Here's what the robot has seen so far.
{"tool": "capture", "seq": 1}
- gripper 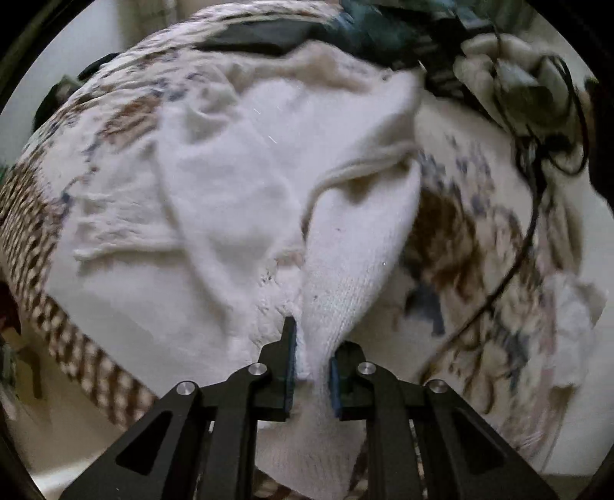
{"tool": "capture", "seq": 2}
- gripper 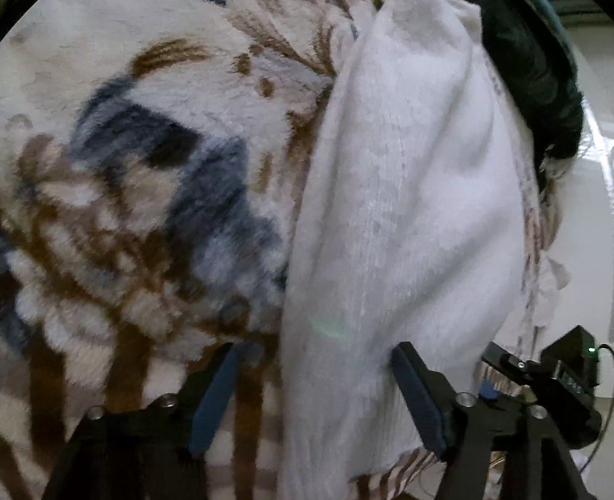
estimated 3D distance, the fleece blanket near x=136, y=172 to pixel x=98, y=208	1.9 centimeters.
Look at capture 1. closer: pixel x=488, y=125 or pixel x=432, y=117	Pixel x=432, y=117.
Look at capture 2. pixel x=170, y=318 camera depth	8.7 centimeters.
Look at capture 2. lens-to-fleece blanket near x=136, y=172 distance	8.0 centimeters.
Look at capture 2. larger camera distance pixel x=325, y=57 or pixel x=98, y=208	Pixel x=325, y=57.
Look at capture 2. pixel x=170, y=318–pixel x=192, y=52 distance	11.1 centimeters.
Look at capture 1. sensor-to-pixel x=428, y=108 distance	36.8 centimeters.
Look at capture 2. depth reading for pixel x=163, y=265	8.6 centimeters.
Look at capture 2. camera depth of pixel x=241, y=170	10.4 centimeters.
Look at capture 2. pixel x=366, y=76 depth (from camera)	11.7 centimeters.
